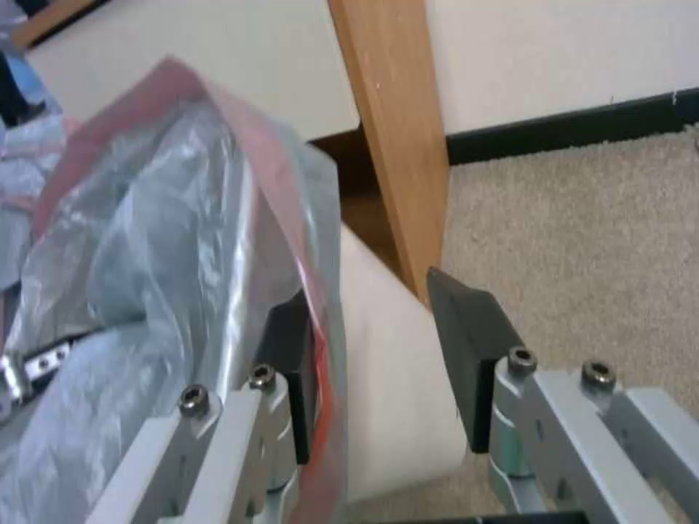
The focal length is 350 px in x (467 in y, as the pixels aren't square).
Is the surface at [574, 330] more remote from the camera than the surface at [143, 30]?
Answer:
Yes
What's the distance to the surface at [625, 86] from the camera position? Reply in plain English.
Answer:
Roughly 0.479 m from the viewpoint.
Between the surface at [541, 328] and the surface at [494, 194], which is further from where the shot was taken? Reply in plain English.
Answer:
The surface at [494, 194].
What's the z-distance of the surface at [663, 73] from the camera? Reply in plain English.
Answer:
About 0.457 m from the camera.
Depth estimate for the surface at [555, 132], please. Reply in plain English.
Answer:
That's 0.544 m.
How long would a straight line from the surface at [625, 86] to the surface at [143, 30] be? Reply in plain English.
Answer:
They're about 0.583 m apart.
